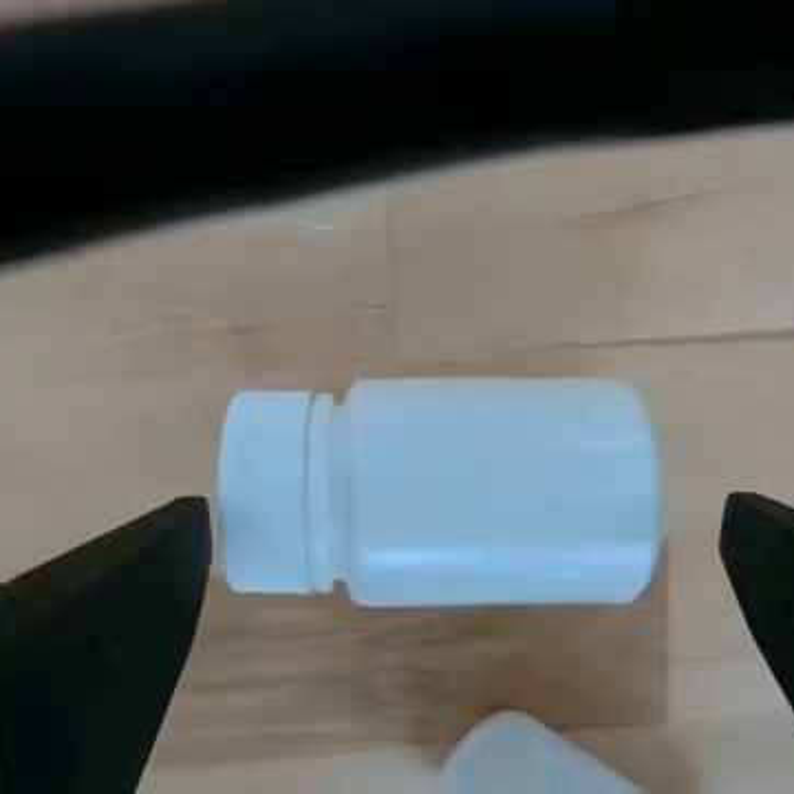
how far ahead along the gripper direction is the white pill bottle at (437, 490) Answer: 0.2 in
